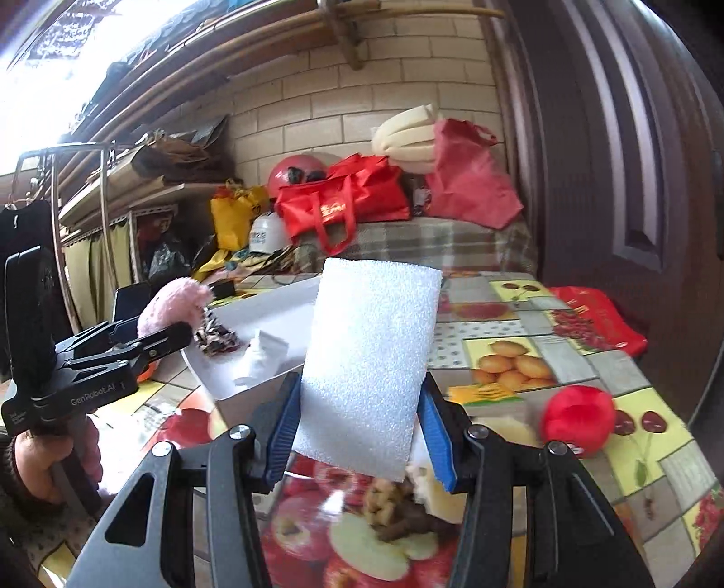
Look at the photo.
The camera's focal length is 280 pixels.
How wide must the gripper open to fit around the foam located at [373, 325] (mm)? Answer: 50 millimetres
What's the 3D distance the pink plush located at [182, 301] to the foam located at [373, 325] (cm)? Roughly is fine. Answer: 15 centimetres
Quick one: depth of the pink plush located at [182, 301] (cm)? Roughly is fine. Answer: 17 centimetres
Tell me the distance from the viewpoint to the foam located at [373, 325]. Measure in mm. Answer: 112 millimetres
